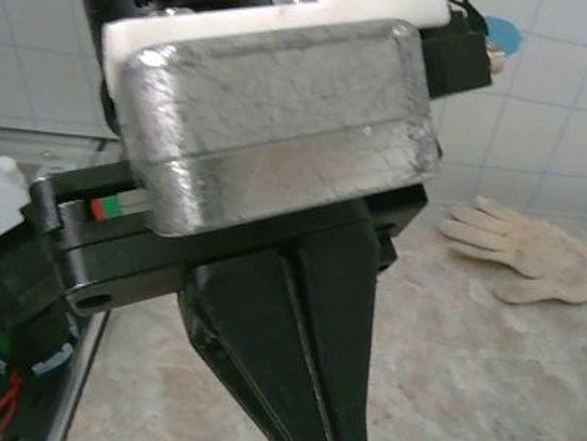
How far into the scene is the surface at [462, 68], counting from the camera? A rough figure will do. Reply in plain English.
Around 9cm.
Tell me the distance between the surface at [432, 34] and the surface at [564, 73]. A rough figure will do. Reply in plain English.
Looks like 65cm.
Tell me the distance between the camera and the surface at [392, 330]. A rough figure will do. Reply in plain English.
Estimated at 56cm.
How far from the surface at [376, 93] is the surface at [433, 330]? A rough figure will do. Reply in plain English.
Close to 52cm.
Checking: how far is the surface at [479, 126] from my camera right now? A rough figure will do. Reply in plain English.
Approximately 71cm.
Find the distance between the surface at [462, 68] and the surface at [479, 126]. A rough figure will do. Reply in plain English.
Roughly 66cm.
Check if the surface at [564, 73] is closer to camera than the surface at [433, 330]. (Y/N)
N
